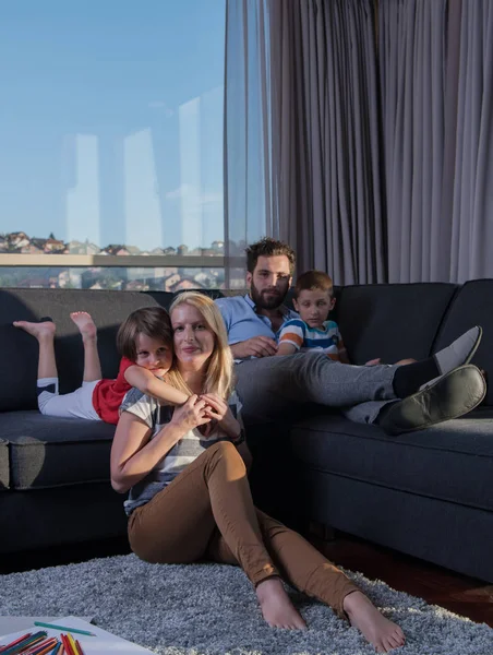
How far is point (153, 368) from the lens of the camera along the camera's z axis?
221 cm

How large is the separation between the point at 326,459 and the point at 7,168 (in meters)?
2.53

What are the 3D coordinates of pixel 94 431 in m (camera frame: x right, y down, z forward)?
(-0.44, 0.30, 2.31)

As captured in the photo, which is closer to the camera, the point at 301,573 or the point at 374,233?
the point at 301,573

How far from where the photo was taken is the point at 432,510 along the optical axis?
2.01m

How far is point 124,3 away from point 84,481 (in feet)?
9.97

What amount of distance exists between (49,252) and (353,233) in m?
1.72

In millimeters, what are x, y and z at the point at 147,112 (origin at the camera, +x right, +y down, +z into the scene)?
(-543, -1179, 4355)

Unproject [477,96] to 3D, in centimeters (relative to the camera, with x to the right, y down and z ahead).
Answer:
(111, -111, 383)

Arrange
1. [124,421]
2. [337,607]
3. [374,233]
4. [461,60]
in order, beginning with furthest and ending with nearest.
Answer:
[374,233] > [461,60] > [124,421] > [337,607]

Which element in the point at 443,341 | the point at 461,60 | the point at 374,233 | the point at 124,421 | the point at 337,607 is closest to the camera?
the point at 337,607

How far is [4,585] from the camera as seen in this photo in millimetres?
2025

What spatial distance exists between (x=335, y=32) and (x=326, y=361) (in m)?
2.78

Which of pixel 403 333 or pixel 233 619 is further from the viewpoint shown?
pixel 403 333

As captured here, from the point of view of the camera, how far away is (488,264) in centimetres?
382

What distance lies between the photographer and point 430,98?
4.19 m

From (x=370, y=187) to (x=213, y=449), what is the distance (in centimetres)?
300

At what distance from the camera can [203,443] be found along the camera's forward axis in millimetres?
2180

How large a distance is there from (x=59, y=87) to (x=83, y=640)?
3.39 meters

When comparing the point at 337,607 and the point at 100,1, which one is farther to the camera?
the point at 100,1

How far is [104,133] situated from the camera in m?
4.25

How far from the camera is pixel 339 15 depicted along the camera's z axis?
4590 mm

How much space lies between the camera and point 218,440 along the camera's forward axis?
7.22 feet
